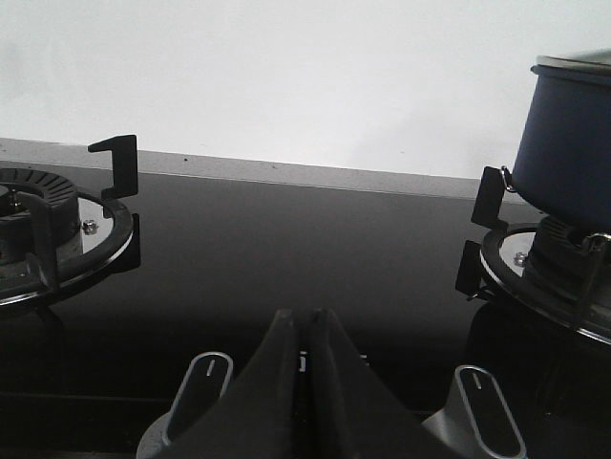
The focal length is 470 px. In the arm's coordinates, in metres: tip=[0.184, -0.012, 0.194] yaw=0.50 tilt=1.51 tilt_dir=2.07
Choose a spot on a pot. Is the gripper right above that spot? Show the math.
Pot: pixel (565, 134)
Going straight down, the gripper lands: below the image
Gap right in the image ≈ 0.151 m
Gap up in the image ≈ 0.175 m
Image right, in the arm's axes = (cos(yaw), sin(yaw)) = (cos(0.50), sin(0.50)) = (0.878, 0.479)
Image up, in the arm's axes = (-sin(yaw), cos(yaw)) = (-0.479, 0.878)
Move = gap right × image right + gap up × image up = 0.151 × (0.878, 0.479) + 0.175 × (-0.479, 0.878) = (0.049, 0.226) m
Target = tip + move = (0.184, -0.012) + (0.049, 0.226) = (0.233, 0.214) m
Length of the move = √(0.049² + 0.226²) = 0.231 m
Lined up (within 0.02 m)? 0.231 ≥ 0.02, so no
